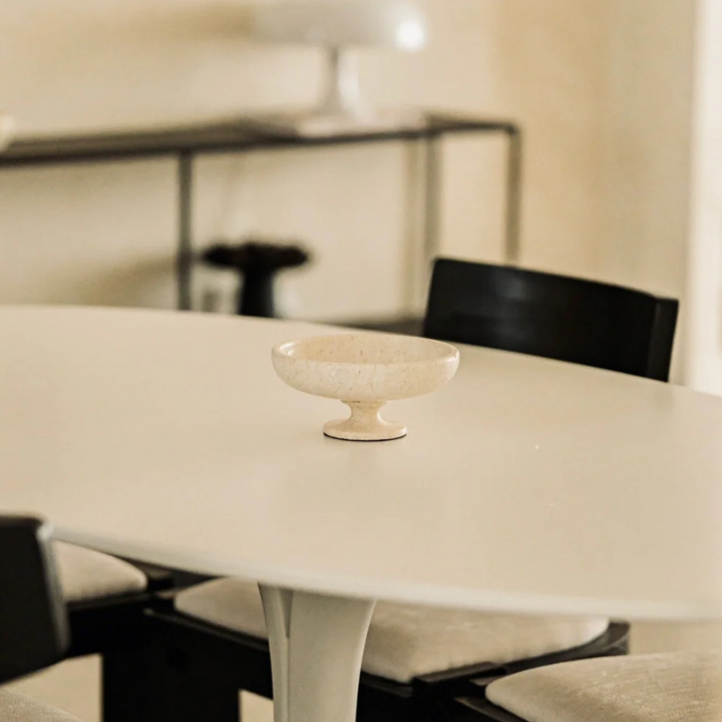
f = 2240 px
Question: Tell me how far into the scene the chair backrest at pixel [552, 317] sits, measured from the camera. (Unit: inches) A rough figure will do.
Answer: Somewhere near 138 in.

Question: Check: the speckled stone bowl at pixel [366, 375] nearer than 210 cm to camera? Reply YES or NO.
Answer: NO

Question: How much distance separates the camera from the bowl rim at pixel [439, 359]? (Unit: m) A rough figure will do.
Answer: Around 2.84 m.

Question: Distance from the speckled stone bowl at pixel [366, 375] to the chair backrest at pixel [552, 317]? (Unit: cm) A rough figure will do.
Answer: ~78 cm

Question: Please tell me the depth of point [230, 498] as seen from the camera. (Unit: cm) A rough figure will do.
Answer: Looks like 263 cm.

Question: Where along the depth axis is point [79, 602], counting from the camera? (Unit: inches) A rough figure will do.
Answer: 128 in from the camera.

